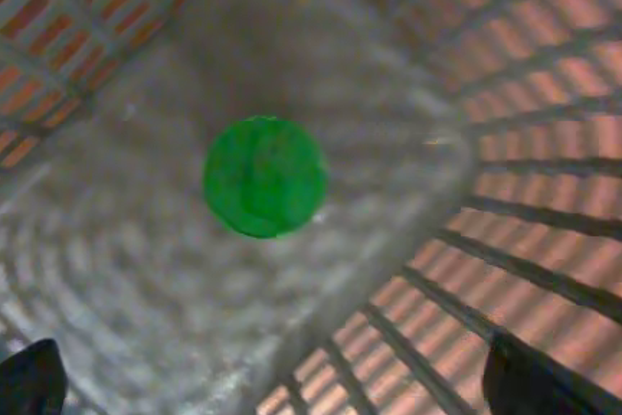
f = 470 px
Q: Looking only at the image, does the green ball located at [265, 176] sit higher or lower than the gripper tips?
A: Higher.
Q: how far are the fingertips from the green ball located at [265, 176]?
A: Approximately 15.9 centimetres.
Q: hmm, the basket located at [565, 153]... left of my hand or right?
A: Right.
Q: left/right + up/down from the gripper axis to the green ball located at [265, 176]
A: Left: 0.6 centimetres, down: 2.7 centimetres.
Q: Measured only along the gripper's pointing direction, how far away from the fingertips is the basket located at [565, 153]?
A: Approximately 16.9 centimetres.
